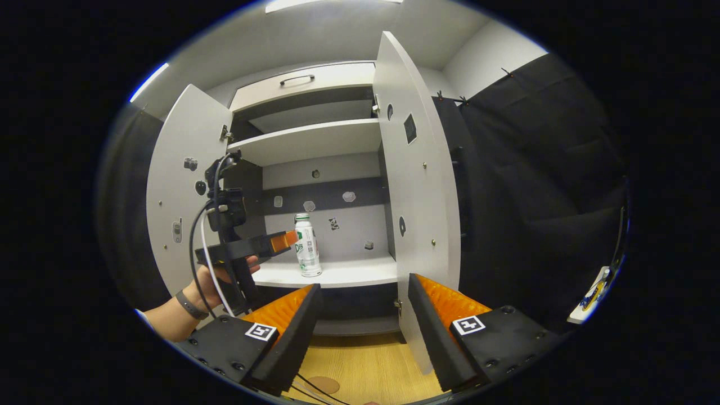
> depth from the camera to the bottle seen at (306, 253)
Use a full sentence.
The distance from the camera to the bottle seen at (306, 253) comes out to 48.0 centimetres.
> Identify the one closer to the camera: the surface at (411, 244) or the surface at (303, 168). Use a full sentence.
From the camera's viewpoint, the closer of the surface at (411, 244) and the surface at (303, 168) is the surface at (411, 244).
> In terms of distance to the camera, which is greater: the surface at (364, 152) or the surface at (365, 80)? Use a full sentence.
From the camera's viewpoint, the farther of the surface at (364, 152) and the surface at (365, 80) is the surface at (364, 152).
